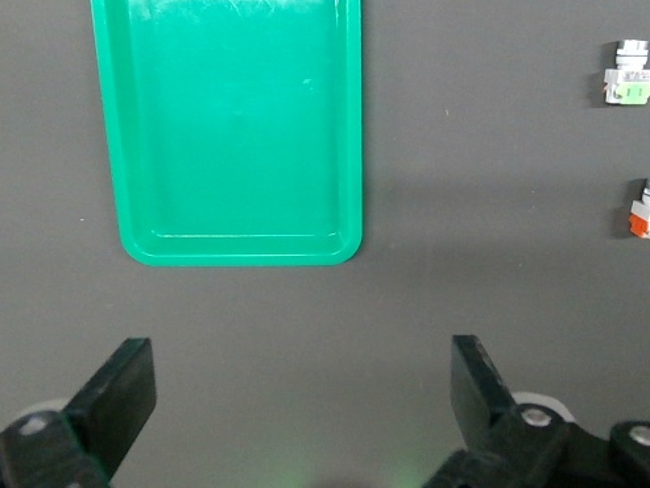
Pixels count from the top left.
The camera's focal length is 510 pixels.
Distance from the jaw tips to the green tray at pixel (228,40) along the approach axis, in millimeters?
386 millimeters
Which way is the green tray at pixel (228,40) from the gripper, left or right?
Left
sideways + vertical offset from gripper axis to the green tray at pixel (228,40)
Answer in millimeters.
Left: 103 millimeters / up: 172 millimeters
